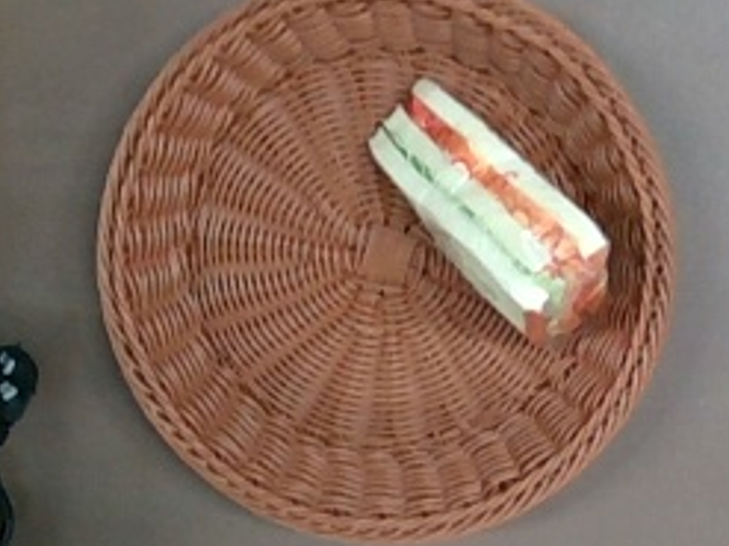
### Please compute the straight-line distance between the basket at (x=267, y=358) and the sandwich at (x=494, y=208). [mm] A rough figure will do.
168 millimeters.

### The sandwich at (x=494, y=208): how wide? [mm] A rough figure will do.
58 millimeters.

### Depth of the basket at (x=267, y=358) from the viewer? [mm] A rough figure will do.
623 millimeters.

